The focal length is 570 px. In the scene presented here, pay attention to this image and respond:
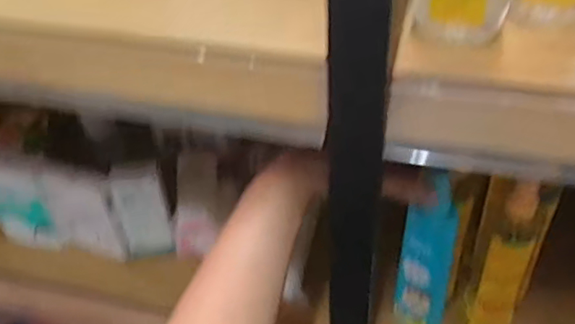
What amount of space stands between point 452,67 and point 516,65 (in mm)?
37

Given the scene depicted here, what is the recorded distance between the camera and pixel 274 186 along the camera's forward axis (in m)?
0.377

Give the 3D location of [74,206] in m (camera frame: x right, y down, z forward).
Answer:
(-0.215, 0.044, 0.588)

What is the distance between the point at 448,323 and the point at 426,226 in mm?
161

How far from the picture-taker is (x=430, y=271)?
1.550 ft

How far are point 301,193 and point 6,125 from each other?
0.497m

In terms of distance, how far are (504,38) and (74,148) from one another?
0.537 m

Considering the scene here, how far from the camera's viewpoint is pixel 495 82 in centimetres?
30.4

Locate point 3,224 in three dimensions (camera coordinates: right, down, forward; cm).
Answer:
(-30.6, 6.7, 62.9)

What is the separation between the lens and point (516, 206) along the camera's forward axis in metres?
0.417

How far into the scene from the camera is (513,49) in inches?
12.57

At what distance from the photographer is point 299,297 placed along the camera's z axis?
54.9 centimetres

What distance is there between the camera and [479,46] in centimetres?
32.1

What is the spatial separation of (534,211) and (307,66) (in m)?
0.215

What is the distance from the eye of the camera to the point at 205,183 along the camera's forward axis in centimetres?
63.6

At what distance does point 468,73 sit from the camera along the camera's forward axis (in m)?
0.307

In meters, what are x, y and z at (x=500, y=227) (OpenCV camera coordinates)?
(0.164, 0.049, 0.433)
